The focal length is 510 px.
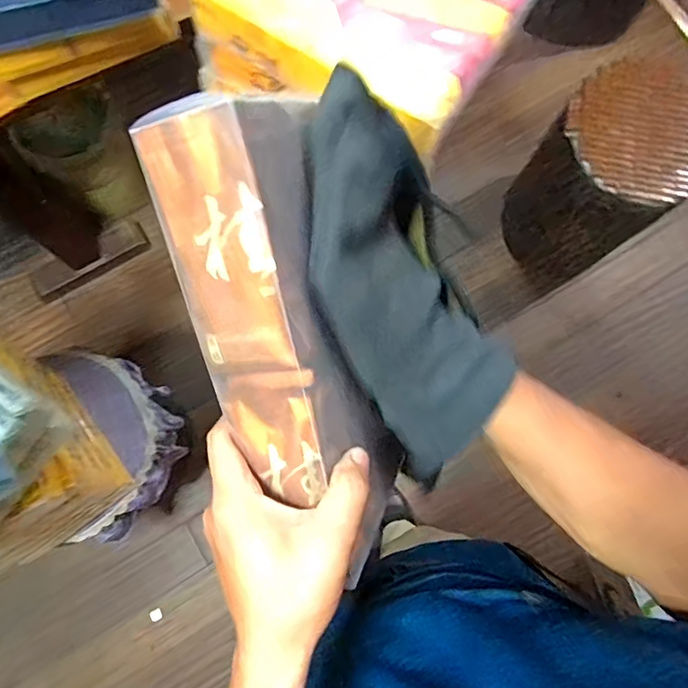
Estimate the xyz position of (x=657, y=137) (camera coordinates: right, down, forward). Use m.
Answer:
(0.689, -0.455, 1.190)

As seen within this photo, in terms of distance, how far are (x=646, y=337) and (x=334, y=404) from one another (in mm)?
1695

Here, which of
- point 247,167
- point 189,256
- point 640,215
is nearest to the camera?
point 247,167

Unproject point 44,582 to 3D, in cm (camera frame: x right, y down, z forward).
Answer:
(-88.5, 70.3, 141.3)

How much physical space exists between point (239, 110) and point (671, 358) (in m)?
1.847

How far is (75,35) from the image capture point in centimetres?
70.7

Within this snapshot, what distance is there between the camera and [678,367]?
170.6cm

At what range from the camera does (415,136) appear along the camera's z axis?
0.462m

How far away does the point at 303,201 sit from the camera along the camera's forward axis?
0.275m

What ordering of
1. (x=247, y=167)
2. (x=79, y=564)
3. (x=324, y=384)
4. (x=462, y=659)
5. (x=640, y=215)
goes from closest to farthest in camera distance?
(x=247, y=167) < (x=324, y=384) < (x=462, y=659) < (x=640, y=215) < (x=79, y=564)

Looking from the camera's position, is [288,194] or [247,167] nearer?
[247,167]

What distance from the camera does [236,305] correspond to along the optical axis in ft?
0.812

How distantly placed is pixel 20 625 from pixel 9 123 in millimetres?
1354

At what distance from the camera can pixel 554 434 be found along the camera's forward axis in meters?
0.336

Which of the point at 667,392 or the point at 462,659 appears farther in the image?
the point at 667,392

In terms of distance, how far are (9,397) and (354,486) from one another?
458 mm

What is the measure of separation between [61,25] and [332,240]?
0.687 m

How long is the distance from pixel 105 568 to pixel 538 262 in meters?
1.599

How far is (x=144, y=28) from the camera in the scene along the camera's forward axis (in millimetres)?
756

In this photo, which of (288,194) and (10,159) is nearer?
(288,194)

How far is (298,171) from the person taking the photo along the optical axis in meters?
0.271

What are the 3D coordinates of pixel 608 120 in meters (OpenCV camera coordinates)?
(0.579, -0.494, 1.182)

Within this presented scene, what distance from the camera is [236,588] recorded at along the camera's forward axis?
261 mm
